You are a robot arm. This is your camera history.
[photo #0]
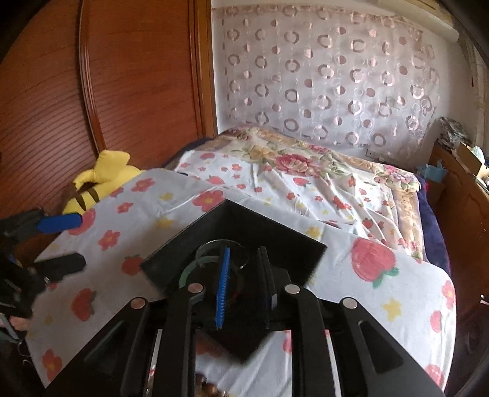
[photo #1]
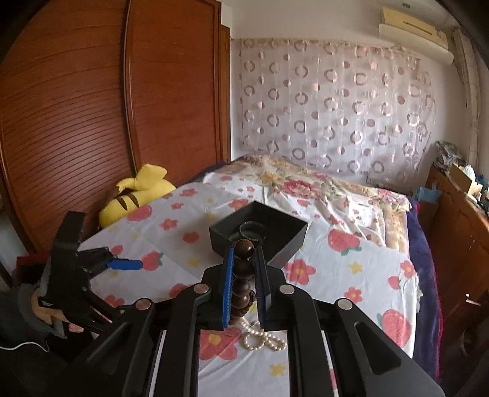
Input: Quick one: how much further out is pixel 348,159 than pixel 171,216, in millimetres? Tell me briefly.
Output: Looks like 1318 millimeters.
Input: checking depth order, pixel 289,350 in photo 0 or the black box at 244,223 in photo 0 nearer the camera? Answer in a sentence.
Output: Pixel 289,350 in photo 0 is nearer the lens.
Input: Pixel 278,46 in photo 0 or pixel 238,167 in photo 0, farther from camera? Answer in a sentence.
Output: Pixel 278,46 in photo 0 lies farther out.
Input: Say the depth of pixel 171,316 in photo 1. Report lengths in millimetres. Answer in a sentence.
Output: Its depth is about 60 millimeters.
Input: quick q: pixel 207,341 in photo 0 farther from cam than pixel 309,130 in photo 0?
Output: No.
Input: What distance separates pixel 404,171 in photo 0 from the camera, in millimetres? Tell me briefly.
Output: Somewhere near 856 millimeters.
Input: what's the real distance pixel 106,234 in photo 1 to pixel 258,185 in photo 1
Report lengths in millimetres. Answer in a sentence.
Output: I'd say 923 millimeters.
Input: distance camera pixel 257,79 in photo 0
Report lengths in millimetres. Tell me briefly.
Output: Estimated at 1628 millimeters.
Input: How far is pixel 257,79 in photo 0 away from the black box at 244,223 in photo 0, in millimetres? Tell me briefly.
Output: Close to 1946 millimeters.
